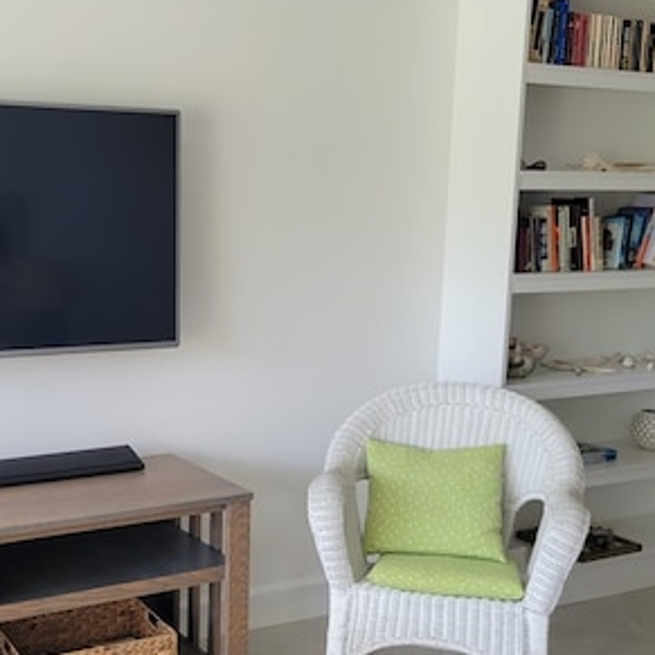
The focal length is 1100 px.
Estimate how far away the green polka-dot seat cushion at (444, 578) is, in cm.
268.6
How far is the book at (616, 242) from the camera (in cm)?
361.3
